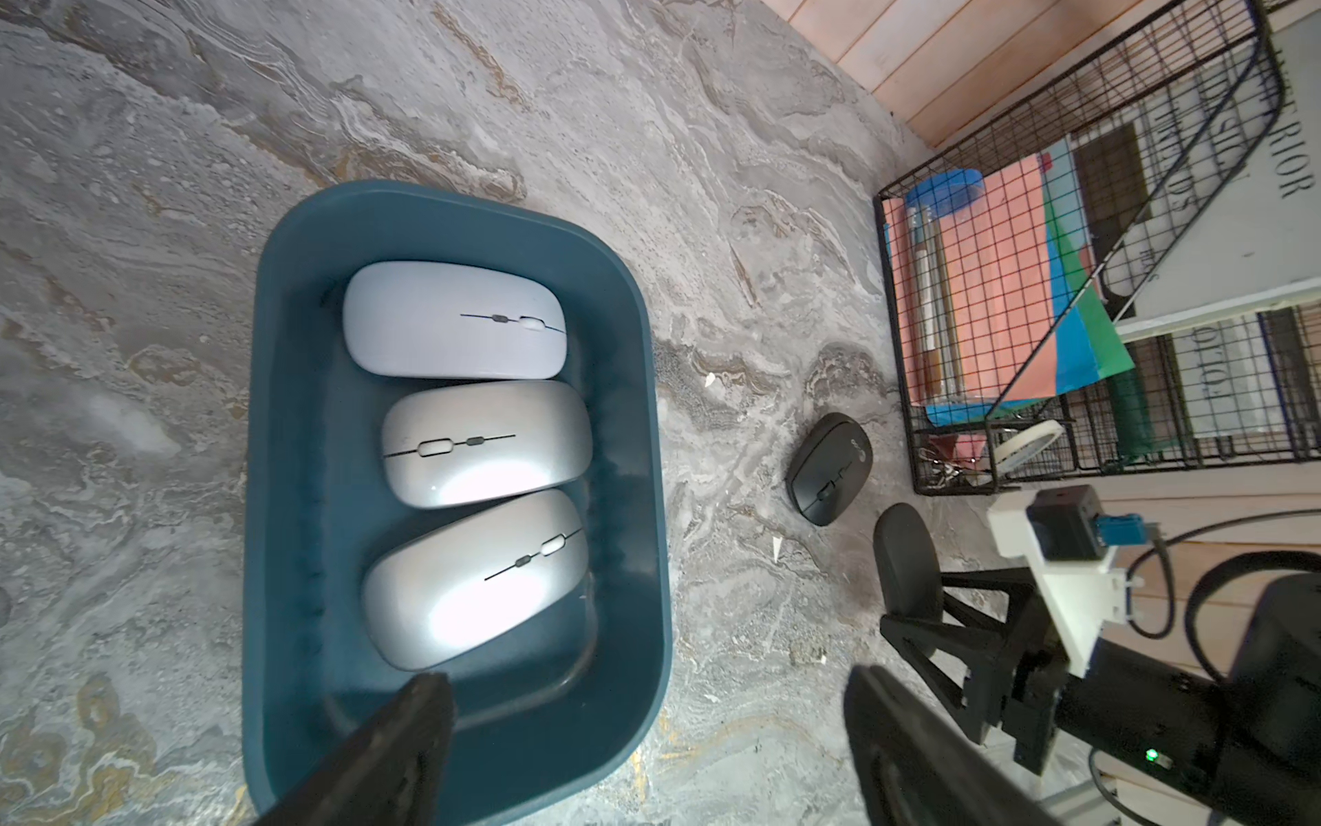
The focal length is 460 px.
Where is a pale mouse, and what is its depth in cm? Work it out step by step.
Pixel: (453, 323)
Endpoints: (452, 377), (457, 264)
Apparent size = sqrt((457 - 452)^2 + (377 - 264)^2) = 113 px
Actual size ≈ 5.7 cm
Distance = focal length * actual size / apparent size = 460 * 5.7 / 113 = 23.2 cm
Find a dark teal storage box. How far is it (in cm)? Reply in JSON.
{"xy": [644, 344], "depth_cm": 24.5}
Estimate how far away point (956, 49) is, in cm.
51.0
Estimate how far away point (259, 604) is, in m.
0.154
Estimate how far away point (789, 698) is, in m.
0.343
